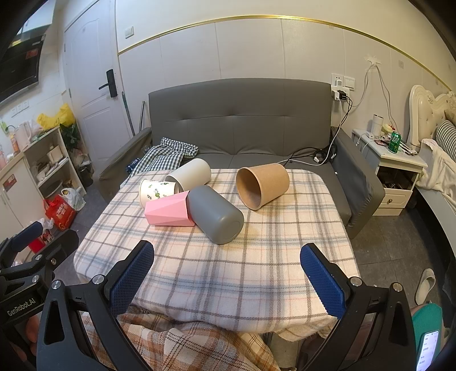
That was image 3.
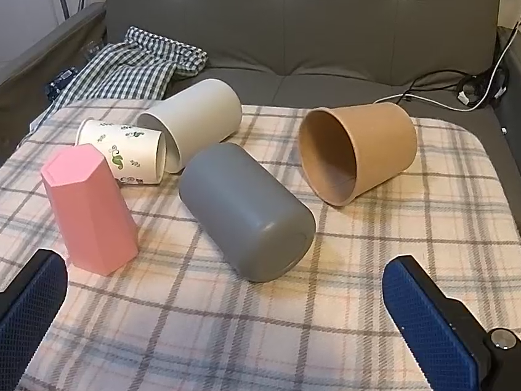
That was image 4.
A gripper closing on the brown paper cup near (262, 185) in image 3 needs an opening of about 78mm.
